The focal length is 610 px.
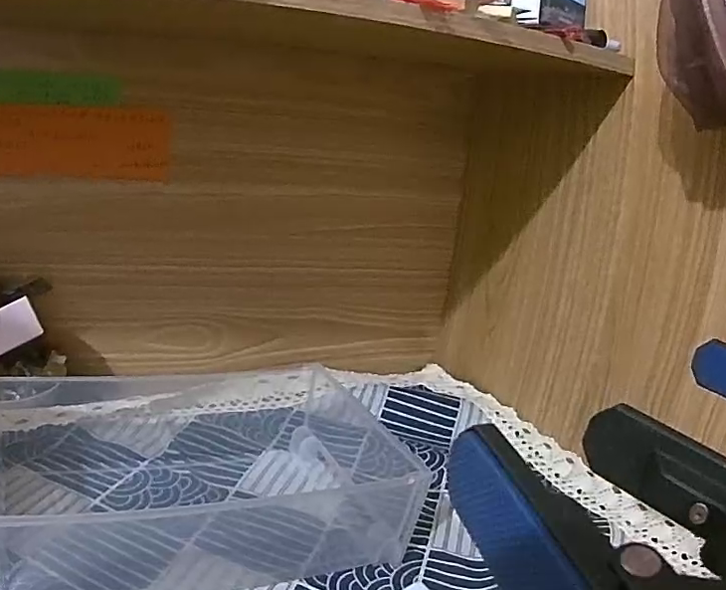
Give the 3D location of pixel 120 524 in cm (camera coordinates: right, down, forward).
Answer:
(-11.4, 11.7, 27.3)

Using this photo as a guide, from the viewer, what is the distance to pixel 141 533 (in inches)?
11.07

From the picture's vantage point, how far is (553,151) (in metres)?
0.539

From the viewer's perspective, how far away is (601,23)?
0.467m

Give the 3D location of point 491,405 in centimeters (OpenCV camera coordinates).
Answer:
(13.3, 11.0, 60.2)

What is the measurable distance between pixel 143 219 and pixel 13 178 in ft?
0.401

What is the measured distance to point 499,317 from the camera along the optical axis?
24.20 inches

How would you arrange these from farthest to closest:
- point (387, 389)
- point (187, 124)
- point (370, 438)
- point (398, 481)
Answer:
1. point (387, 389)
2. point (187, 124)
3. point (370, 438)
4. point (398, 481)

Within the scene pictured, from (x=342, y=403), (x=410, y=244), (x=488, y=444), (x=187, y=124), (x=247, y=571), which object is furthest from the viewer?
(x=410, y=244)

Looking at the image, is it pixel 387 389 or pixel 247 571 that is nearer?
pixel 247 571

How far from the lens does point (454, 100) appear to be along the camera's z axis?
0.625 metres

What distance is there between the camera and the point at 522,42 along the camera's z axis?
0.387m

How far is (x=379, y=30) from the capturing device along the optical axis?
0.372 m

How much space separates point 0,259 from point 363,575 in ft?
1.288

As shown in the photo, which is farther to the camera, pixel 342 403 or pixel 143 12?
pixel 342 403

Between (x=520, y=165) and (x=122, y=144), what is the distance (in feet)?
1.231

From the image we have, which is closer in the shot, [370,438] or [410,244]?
[370,438]

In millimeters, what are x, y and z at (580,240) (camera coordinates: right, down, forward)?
(195, -44, 517)

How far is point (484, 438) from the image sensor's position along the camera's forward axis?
10.8 cm

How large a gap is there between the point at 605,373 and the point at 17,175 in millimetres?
527

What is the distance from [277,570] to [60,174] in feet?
1.192

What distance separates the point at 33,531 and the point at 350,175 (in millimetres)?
442

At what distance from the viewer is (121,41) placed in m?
0.452
